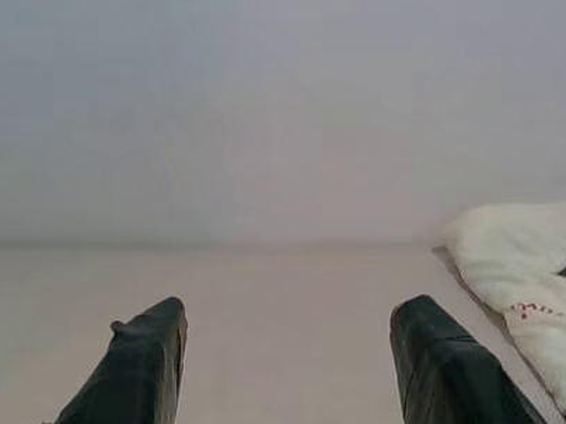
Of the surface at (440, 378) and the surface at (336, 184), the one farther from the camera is the surface at (336, 184).
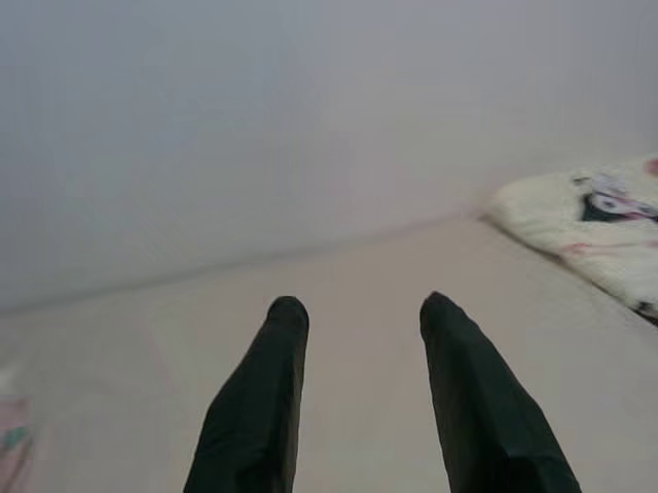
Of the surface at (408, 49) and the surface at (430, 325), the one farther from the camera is the surface at (408, 49).
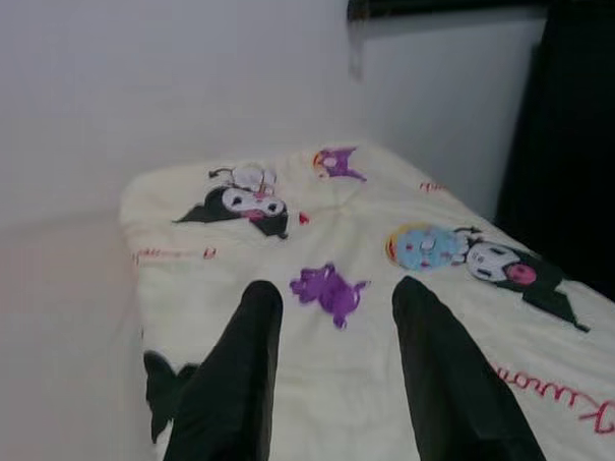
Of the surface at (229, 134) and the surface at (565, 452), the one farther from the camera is the surface at (229, 134).
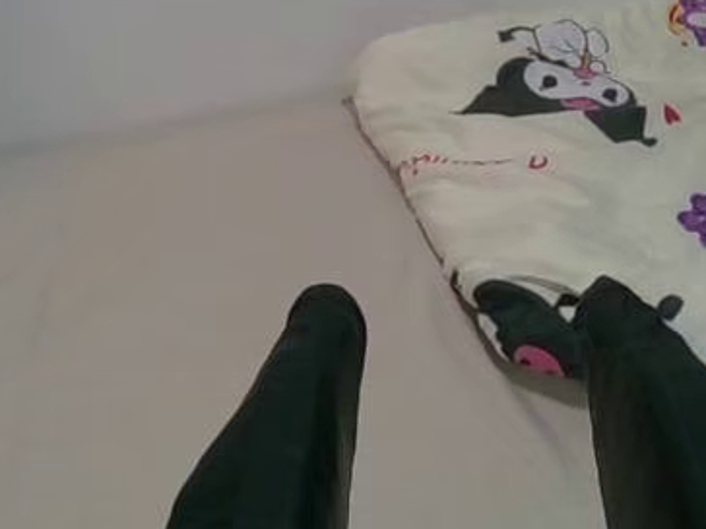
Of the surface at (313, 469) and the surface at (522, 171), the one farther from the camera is the surface at (522, 171).
